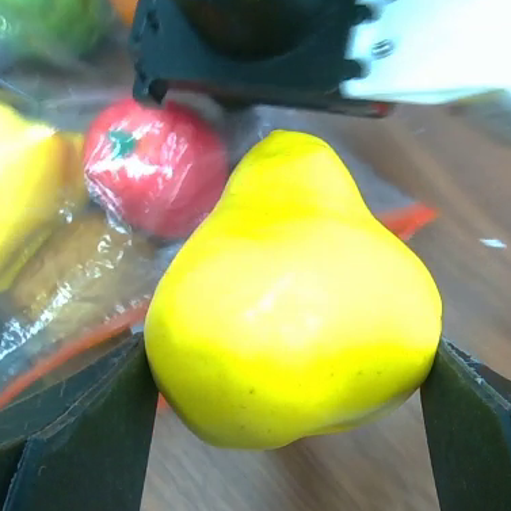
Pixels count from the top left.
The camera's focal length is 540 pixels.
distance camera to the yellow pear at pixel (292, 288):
11.2 cm
